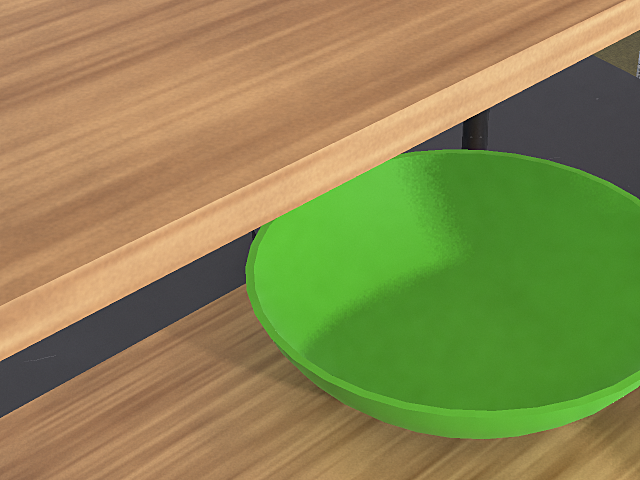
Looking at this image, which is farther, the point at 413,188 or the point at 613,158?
the point at 613,158

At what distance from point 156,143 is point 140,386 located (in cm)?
25.1

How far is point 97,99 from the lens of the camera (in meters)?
0.193

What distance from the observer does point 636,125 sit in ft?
3.163

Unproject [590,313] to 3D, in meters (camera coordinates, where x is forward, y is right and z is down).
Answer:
(0.429, 0.102, 0.028)

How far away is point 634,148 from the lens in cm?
93.3

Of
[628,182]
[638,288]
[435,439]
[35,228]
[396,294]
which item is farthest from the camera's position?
[628,182]

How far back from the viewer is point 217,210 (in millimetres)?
167

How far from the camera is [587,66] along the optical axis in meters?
1.057

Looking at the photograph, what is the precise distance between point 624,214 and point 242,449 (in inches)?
6.70

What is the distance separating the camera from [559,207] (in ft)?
1.489

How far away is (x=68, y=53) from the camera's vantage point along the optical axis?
20.8cm

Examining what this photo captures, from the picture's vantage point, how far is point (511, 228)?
46.1 cm

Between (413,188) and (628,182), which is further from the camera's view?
(628,182)

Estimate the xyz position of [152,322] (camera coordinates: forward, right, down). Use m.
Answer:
(0.766, -0.113, 0.056)

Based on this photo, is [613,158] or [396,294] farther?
[613,158]

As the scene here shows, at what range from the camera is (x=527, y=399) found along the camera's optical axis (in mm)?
399

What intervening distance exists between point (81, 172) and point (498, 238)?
1.013 feet

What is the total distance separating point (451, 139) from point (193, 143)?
31.07 inches

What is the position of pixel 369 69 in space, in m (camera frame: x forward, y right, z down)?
(0.199, 0.009, -0.030)

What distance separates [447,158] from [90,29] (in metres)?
0.267

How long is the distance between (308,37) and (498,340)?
23.9cm

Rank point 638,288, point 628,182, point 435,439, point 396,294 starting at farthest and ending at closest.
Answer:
point 628,182
point 396,294
point 638,288
point 435,439
